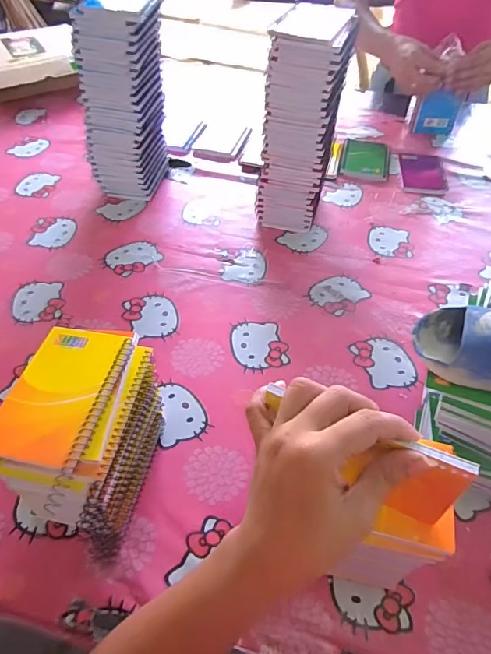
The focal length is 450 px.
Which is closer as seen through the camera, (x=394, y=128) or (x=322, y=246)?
(x=322, y=246)

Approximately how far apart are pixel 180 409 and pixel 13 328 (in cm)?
27.3

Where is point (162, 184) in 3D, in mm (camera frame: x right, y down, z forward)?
(-155, -268, 842)

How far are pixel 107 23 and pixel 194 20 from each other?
1.199 m

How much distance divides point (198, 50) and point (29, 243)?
1.636 meters

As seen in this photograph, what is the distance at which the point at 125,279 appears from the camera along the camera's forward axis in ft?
2.229

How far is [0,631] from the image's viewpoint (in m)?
1.096

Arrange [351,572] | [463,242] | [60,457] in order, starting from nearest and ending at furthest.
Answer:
[60,457]
[351,572]
[463,242]

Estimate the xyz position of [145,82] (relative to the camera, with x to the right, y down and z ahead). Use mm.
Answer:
(-157, -382, 703)

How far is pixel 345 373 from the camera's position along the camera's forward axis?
570mm

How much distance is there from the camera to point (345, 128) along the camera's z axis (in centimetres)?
101.5

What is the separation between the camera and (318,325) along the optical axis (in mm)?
623

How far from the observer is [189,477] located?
475 millimetres

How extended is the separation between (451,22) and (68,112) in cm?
91.4

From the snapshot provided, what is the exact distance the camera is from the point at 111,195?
0.804m

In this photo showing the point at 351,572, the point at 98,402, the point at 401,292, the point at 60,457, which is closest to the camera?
the point at 60,457

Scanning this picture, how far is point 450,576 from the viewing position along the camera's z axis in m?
0.418

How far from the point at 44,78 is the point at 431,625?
3.935ft

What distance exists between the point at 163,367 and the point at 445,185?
0.651m

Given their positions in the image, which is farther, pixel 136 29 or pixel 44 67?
pixel 44 67

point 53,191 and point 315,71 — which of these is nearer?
point 315,71

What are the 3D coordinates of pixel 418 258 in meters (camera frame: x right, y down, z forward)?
(0.279, -0.110, 0.722)

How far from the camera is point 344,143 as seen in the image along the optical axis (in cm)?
94.9
